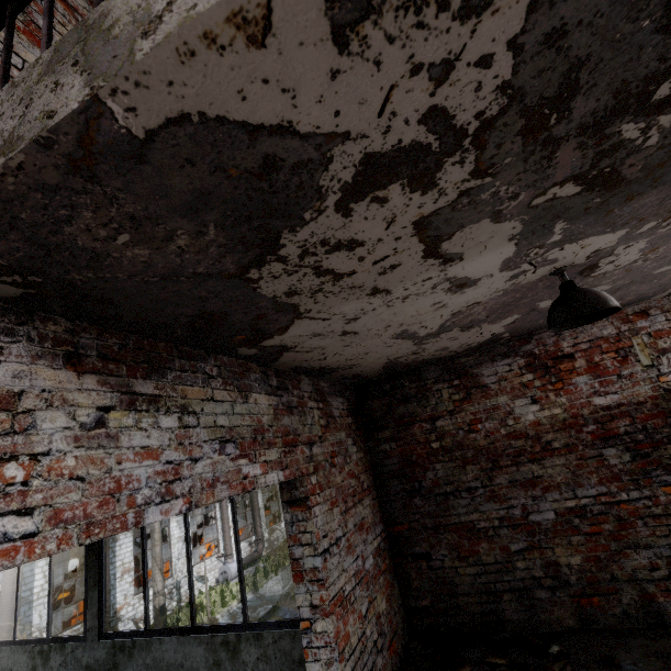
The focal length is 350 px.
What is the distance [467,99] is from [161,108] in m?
0.83

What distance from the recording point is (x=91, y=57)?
832mm

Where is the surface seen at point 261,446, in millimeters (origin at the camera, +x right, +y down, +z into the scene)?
(-581, 874, 2779)

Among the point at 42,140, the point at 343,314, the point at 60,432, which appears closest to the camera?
the point at 42,140

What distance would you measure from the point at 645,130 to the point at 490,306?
1.77m

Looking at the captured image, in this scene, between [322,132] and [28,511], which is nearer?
[322,132]

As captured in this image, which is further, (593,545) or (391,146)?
(593,545)

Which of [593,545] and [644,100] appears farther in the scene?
[593,545]

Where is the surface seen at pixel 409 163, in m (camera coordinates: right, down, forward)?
(0.25, -0.59, 1.20)

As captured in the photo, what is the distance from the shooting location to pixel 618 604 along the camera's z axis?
3.72 m

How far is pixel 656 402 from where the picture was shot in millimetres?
3950

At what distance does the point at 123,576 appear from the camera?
19980 mm

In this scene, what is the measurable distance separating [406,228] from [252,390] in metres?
1.90

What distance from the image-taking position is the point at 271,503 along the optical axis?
5399 cm

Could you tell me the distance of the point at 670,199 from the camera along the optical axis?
1854 millimetres

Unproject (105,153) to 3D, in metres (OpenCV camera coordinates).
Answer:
(-0.61, -0.48, 0.93)

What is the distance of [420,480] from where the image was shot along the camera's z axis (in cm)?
472

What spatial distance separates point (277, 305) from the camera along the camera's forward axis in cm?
205

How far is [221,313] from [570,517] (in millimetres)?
4488

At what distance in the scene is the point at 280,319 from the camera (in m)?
2.25

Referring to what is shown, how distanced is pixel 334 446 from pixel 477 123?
11.6 feet

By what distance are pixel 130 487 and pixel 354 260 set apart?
1.56 meters

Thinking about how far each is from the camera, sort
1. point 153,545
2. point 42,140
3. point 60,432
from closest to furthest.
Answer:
point 42,140 → point 60,432 → point 153,545
